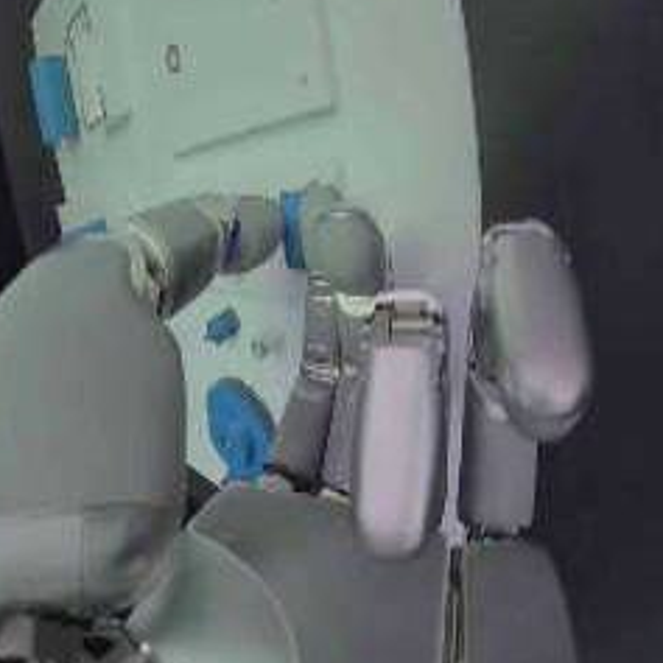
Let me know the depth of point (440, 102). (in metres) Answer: roughly 0.12 metres
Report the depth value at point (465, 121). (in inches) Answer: roughly 5 inches
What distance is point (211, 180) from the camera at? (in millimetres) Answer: roughly 190 millimetres
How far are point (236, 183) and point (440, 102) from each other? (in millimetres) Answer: roughly 107 millimetres
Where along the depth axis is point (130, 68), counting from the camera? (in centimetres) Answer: roughly 19 centimetres
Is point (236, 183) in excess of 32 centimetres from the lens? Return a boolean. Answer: false
